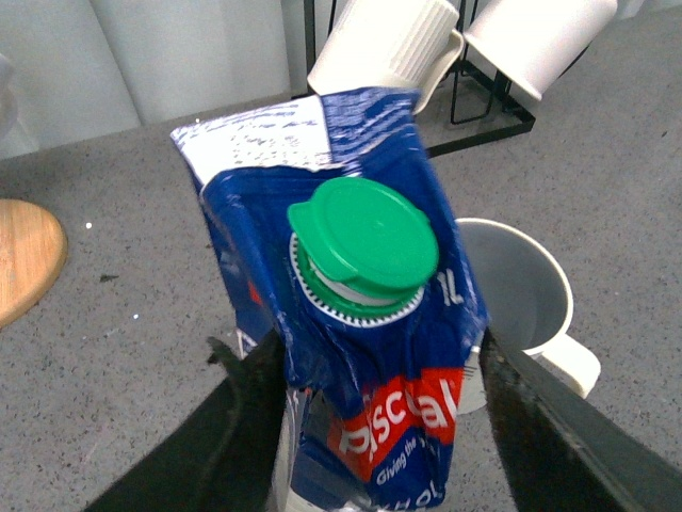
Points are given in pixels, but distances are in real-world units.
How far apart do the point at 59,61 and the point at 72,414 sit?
0.293m

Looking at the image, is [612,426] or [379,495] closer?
[612,426]

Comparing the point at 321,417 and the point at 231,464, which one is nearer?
the point at 231,464

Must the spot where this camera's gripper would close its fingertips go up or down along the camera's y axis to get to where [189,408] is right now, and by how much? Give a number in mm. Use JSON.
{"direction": "down", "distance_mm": 70}

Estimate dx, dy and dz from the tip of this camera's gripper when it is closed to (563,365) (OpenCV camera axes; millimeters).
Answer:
(90, 28, 89)

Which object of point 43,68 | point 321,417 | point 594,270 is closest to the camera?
point 321,417

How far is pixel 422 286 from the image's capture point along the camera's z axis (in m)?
0.093

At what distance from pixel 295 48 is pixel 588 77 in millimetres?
368

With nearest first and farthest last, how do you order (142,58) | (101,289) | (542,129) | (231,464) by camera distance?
(231,464), (101,289), (142,58), (542,129)

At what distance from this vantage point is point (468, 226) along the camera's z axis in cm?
23.3

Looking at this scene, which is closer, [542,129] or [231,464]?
[231,464]

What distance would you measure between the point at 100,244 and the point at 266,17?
0.883ft

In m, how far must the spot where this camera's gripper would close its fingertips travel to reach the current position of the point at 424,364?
0.012

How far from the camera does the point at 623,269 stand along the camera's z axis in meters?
0.335

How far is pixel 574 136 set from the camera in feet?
1.477

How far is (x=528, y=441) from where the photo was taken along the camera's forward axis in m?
0.077

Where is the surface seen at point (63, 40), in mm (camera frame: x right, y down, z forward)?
(-228, -183, 347)

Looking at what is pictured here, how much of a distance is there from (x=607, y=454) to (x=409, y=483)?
49mm

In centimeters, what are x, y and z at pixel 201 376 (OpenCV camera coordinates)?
(-8.8, 7.2, 26.9)

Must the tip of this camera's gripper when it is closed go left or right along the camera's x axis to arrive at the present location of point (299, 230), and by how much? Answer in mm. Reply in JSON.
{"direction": "left", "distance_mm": 18}

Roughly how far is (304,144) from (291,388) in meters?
0.057

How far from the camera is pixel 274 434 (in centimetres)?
8.4

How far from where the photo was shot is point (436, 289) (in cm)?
9.4

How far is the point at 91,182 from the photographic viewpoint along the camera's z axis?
37.9 cm

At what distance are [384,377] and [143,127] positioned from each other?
43.3 centimetres

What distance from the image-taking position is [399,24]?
11.28 inches

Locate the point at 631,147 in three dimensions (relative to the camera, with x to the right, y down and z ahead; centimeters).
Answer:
(30.5, -12.0, 44.2)
